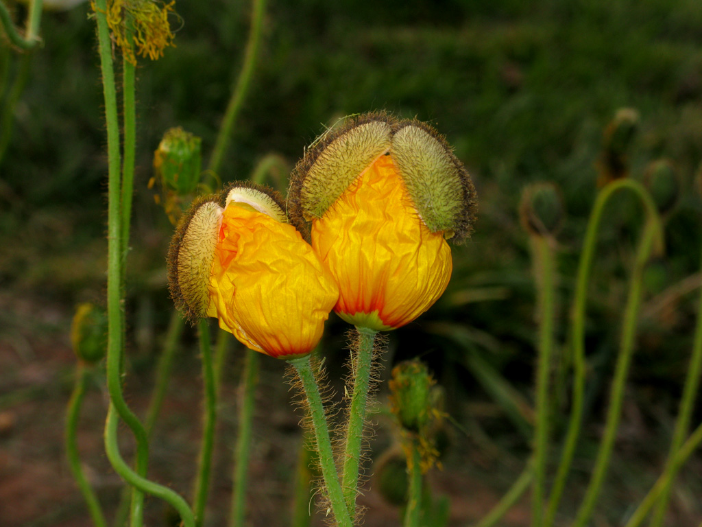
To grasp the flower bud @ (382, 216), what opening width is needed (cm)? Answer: 2.6
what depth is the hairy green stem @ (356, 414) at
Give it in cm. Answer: 15.0
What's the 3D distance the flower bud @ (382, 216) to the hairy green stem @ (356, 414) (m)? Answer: 0.029
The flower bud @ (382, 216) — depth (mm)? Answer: 154
